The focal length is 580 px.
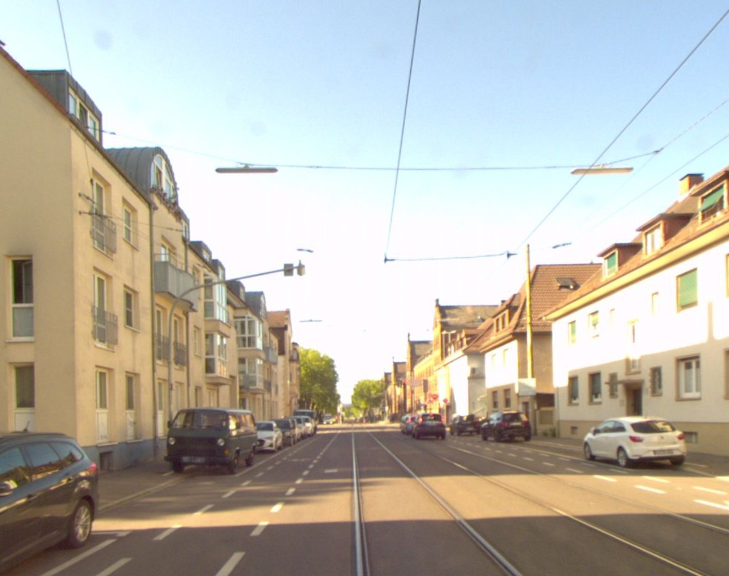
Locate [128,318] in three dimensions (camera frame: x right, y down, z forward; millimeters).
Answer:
(-7728, 1030, 19033)

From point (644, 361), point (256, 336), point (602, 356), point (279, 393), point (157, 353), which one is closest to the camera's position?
point (157, 353)

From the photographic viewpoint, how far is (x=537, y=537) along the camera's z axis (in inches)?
289

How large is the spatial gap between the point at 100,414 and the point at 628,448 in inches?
582

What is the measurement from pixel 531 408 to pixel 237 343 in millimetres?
18622

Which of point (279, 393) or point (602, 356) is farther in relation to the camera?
point (279, 393)

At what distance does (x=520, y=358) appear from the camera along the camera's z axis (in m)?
40.2

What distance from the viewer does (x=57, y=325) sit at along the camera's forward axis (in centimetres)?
1458

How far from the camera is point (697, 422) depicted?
18.9m

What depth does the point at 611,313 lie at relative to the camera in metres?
26.1

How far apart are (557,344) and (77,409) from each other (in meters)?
25.5

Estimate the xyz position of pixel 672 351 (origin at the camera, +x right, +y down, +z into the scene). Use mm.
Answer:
(10834, 2324, 20894)

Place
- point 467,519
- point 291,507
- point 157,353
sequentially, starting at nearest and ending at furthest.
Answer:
point 467,519, point 291,507, point 157,353

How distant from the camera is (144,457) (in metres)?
18.5

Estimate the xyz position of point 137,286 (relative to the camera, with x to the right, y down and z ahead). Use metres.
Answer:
(-7.46, 0.02, 19.30)

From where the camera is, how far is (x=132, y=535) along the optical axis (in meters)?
8.02

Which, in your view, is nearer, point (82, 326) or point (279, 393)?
point (82, 326)

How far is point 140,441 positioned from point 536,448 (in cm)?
1760

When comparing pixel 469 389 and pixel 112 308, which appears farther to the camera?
pixel 469 389

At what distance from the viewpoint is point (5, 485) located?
5.98m

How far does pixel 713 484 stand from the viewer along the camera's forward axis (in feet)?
45.3

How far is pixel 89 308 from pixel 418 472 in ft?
33.0

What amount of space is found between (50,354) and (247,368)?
2598cm
